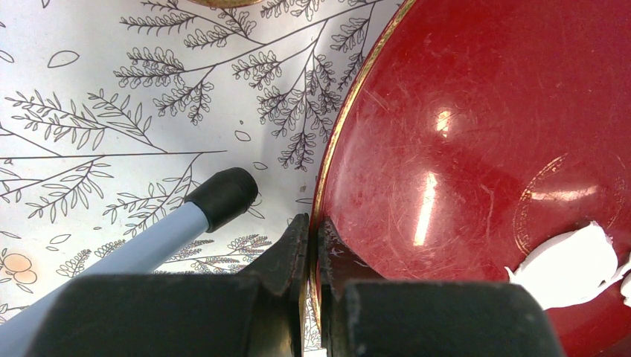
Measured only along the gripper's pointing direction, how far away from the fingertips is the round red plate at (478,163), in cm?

Close to 2.5 centimeters.

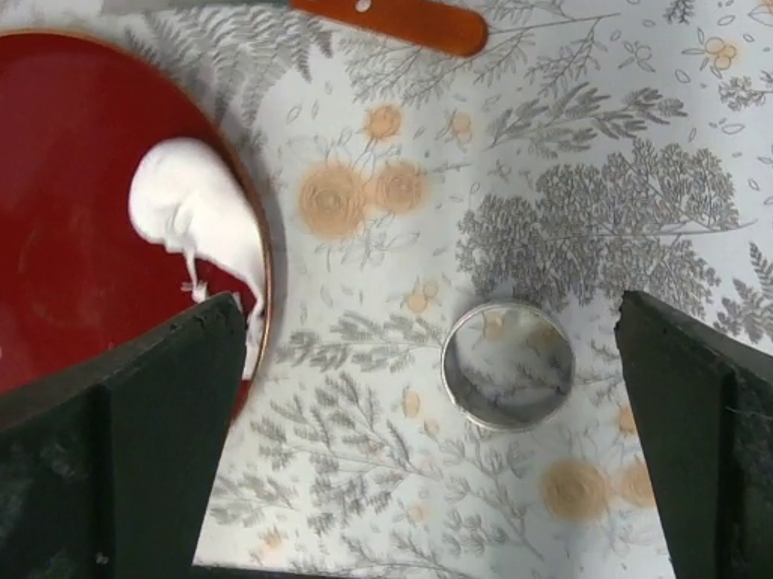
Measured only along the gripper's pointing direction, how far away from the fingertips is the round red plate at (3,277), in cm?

Close to 16.5 centimeters.

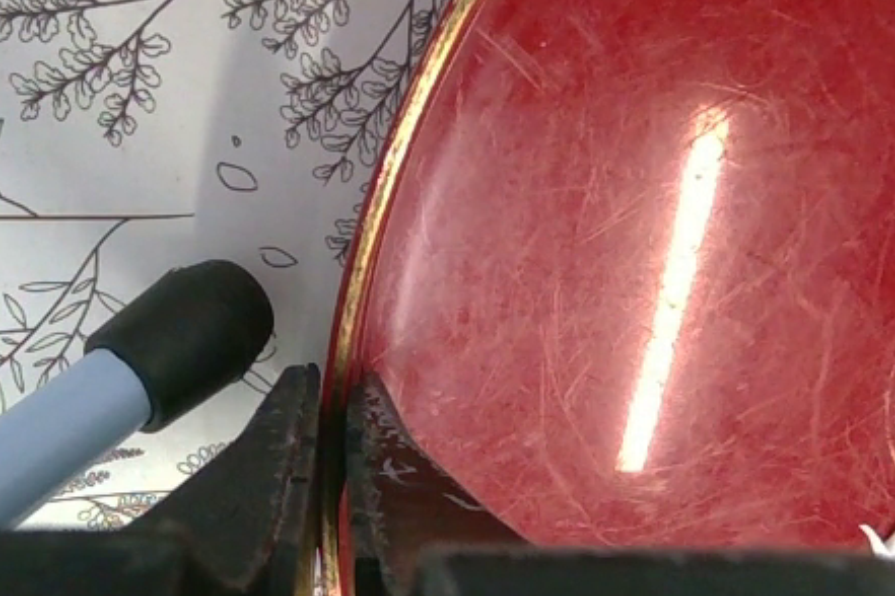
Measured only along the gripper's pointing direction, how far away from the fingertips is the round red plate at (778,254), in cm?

Close to 2.1 centimeters.

